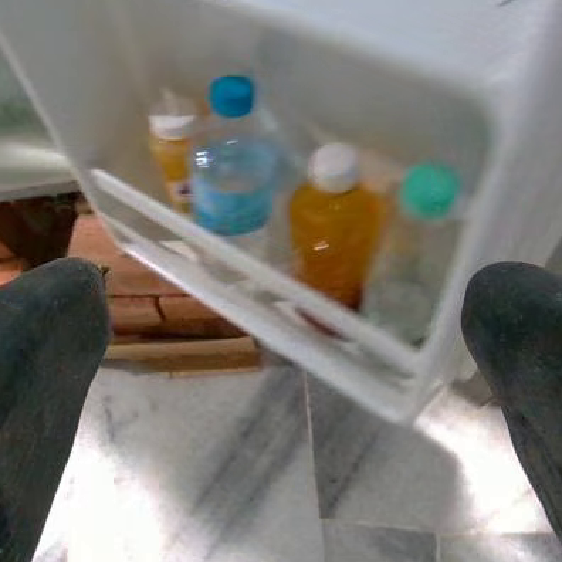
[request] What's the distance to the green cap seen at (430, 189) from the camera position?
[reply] Around 12.8 inches.
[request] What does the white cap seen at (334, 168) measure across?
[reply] Around 1.2 inches across.
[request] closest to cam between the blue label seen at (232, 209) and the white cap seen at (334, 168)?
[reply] The white cap is closest.
